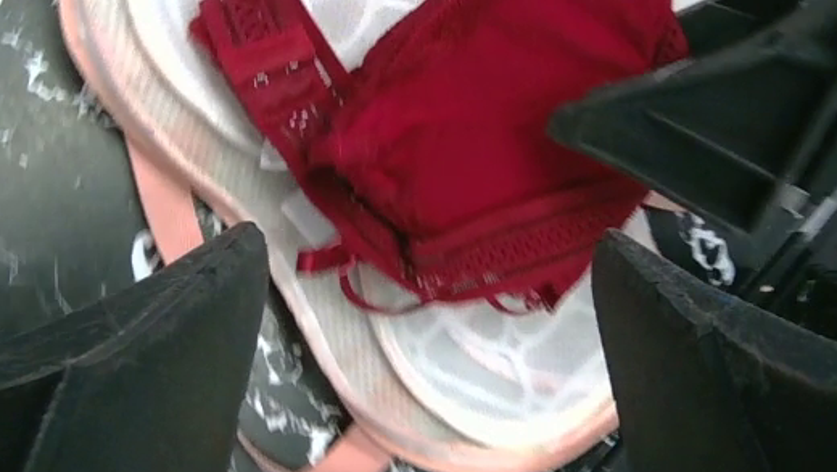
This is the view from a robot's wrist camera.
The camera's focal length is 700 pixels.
Work out how far left or right the maroon garment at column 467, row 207 is from the claw. I need it in m.
0.013 m to the right
How far forward must the end effector still travel before its fingertips draw level with the maroon garment? I need it in m.
0.070 m
